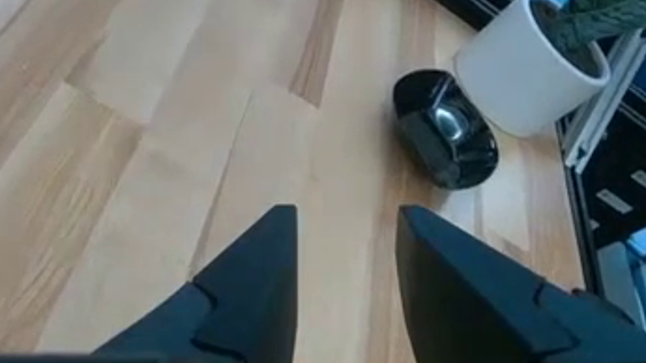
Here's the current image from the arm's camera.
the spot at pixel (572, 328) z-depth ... 66 millimetres.
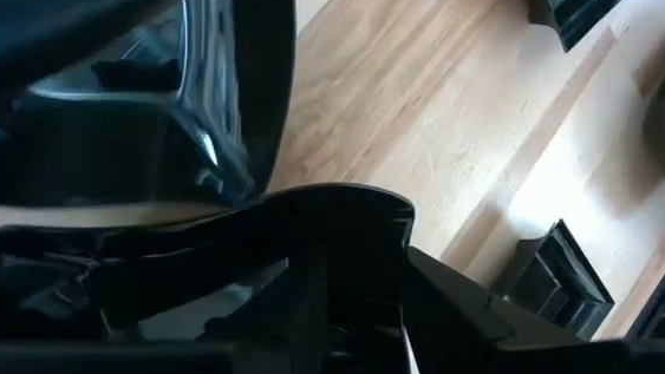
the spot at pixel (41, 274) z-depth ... 85 millimetres.
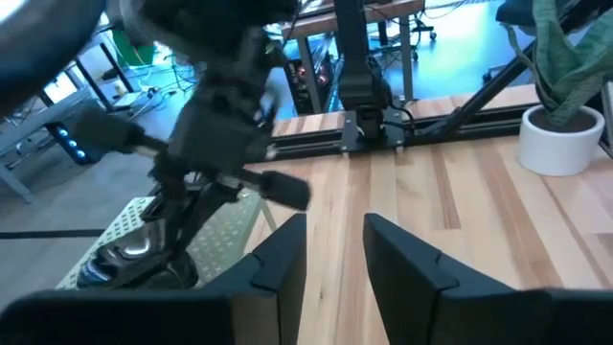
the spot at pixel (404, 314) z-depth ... 73 millimetres.
